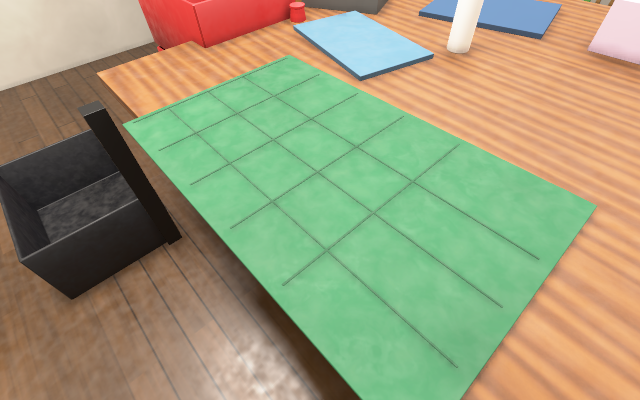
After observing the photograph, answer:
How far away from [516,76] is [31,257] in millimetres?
1800

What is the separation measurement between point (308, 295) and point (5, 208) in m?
1.545

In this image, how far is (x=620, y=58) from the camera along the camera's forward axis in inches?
42.22

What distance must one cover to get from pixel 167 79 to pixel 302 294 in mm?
918

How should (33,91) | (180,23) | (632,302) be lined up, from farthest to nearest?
(33,91)
(180,23)
(632,302)

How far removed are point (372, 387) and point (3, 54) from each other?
3660mm

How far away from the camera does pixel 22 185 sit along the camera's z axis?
5.446ft

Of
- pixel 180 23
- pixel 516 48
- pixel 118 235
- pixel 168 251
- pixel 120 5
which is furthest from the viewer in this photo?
pixel 120 5

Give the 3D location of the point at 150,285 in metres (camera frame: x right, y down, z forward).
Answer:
(-0.759, 0.383, 1.461)

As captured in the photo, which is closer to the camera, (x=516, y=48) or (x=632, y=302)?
(x=632, y=302)

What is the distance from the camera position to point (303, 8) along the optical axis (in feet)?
4.497

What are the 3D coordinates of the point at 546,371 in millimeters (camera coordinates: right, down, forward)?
(326, 246, 469)

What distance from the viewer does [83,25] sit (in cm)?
284.2

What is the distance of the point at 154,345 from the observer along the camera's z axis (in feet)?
4.215

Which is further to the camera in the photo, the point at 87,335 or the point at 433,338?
the point at 87,335

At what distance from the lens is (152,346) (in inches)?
50.49

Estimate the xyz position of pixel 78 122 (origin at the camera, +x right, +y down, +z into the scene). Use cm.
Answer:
(-174.4, -56.0, 235.6)

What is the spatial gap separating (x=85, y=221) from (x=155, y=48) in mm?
2189

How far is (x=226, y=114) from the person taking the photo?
92.6 cm

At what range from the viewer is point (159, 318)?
135.7 cm

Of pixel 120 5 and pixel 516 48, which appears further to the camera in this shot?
pixel 120 5

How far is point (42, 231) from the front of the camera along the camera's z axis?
1.621 meters

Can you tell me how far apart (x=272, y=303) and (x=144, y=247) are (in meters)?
0.678
